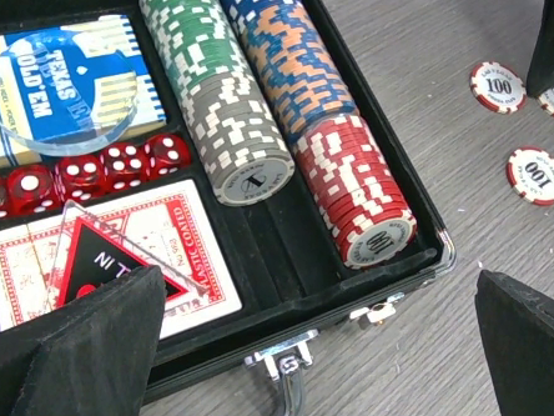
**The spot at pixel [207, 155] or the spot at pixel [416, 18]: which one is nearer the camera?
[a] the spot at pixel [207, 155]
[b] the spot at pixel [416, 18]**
[a] the spot at pixel [207, 155]

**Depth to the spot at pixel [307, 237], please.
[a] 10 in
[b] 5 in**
[a] 10 in

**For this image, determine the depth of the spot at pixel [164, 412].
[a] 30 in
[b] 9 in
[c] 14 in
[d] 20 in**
[b] 9 in

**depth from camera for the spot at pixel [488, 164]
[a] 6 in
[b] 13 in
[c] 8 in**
[b] 13 in

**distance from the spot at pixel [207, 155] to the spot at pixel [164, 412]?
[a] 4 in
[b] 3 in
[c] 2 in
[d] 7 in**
[a] 4 in

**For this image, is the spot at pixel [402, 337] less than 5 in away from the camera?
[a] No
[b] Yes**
[a] No

